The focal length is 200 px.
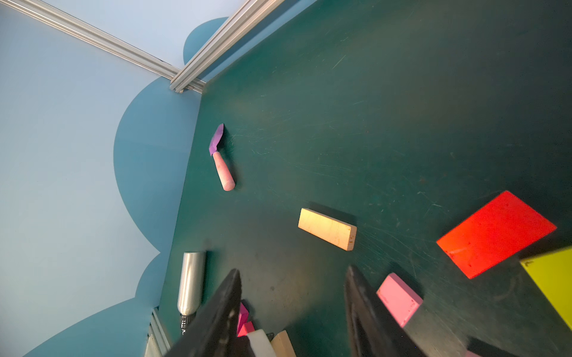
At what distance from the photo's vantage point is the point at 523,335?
5.28 inches

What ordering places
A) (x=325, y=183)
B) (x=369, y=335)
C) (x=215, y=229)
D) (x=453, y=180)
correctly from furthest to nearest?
(x=215, y=229), (x=325, y=183), (x=453, y=180), (x=369, y=335)

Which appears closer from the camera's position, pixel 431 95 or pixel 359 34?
pixel 431 95

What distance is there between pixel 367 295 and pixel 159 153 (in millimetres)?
741

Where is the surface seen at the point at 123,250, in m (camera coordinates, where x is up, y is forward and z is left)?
(-0.244, 0.600, 0.491)

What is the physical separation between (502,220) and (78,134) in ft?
2.72

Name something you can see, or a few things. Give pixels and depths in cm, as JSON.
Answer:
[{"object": "red block", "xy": [494, 232], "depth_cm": 14.2}]

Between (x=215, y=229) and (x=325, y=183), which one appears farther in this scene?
(x=215, y=229)

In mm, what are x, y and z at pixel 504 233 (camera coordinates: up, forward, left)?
(-45, 139, -150)

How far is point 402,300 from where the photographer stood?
173 millimetres

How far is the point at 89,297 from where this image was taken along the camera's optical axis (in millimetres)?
554

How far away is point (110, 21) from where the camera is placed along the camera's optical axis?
514 mm

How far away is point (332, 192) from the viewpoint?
0.851 ft

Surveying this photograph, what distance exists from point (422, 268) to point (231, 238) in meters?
0.33

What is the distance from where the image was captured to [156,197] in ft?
2.14

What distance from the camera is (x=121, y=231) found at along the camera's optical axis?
0.60 metres

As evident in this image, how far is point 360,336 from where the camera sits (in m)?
0.08

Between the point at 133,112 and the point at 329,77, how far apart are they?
0.62 metres
